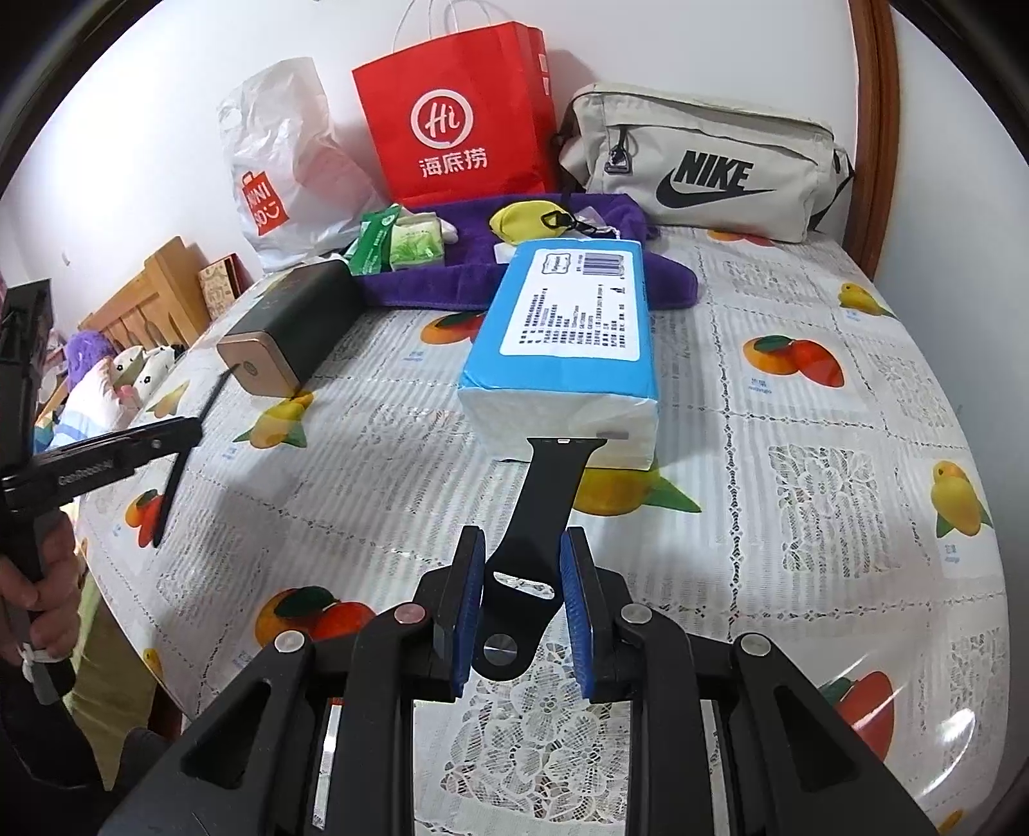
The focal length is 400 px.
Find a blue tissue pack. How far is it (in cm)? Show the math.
Pixel: (563, 352)
Edges: (473, 346), (653, 355)
Size in pixels = √((653 − 473)² + (355 − 346)²) = 180 px
Actual size ≈ 8.5 cm
Depth = focal length × actual size / size in pixels = 400 × 8.5 / 180 = 18.9 cm
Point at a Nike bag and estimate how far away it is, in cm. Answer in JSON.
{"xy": [730, 166], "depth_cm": 32.1}
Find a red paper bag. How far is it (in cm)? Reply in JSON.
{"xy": [458, 111], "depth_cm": 35.6}
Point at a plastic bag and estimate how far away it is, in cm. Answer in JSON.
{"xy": [301, 195], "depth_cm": 40.1}
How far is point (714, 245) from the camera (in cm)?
36.1
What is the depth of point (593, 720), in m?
0.121
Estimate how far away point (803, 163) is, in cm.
29.1
